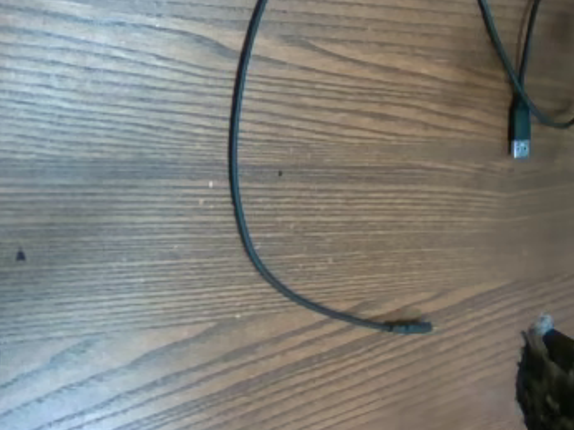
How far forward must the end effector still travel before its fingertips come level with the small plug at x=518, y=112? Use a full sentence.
In the pointing direction, the distance still to close between the jaws and the small plug at x=518, y=112 is 30.9 cm.
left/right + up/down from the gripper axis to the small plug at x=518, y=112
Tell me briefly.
Move the gripper 19.2 cm right and 7.6 cm down.
